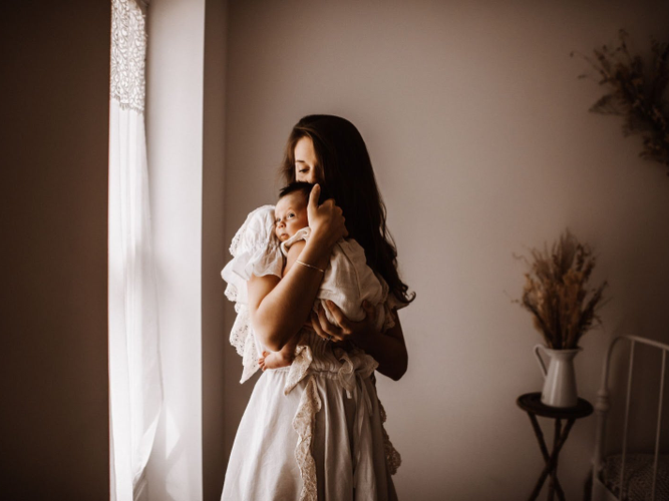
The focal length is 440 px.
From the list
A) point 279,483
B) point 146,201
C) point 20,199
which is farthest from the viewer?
point 146,201

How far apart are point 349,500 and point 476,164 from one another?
5.27ft

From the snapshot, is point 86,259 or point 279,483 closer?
point 86,259

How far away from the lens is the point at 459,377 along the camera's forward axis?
85.4 inches

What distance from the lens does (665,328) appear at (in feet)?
7.20

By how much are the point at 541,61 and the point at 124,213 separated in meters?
1.96

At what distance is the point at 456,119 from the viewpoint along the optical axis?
2.10 m

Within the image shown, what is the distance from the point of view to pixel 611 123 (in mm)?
2128

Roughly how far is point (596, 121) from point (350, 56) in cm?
122

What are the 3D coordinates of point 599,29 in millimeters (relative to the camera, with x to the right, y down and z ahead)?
(1256, -1049, 2090)

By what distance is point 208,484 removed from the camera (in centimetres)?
176

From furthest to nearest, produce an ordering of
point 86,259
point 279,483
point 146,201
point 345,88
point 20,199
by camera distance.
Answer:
point 345,88, point 146,201, point 279,483, point 86,259, point 20,199

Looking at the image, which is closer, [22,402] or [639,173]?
[22,402]

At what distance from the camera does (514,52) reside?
6.85 ft

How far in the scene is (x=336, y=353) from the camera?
3.60 ft

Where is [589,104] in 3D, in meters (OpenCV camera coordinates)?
(1.23, -0.70, 2.12)

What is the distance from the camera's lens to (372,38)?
2.06 m

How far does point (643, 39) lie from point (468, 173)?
1.04 metres

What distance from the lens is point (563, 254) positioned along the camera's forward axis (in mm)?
2117

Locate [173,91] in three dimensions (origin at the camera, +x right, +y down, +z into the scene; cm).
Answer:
(-60, -59, 162)

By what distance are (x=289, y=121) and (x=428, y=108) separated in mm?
664

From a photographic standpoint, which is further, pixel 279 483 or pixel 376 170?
pixel 376 170

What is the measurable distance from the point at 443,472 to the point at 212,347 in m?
1.31
